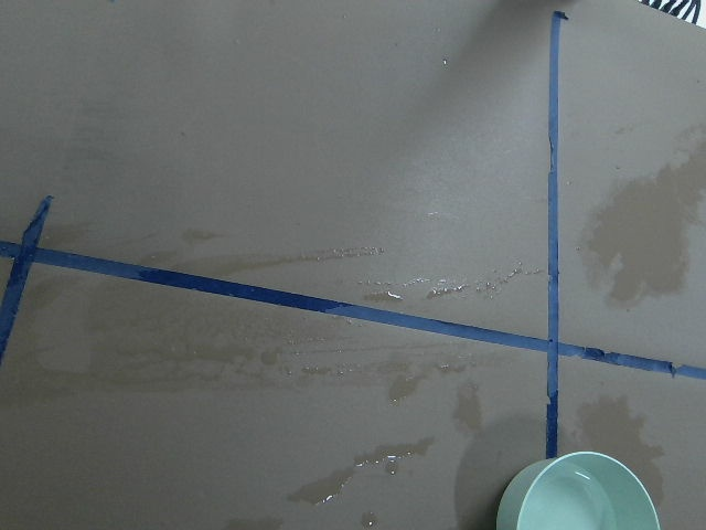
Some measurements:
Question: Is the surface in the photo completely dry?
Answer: No, it's wet.

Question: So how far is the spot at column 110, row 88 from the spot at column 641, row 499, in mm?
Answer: 488

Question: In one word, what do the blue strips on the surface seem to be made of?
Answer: Tape

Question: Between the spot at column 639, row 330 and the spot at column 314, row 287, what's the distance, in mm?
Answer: 297

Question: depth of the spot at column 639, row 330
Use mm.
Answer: 457

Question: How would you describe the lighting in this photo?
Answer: The lighting is rather dim, with soft shadows on the surface.

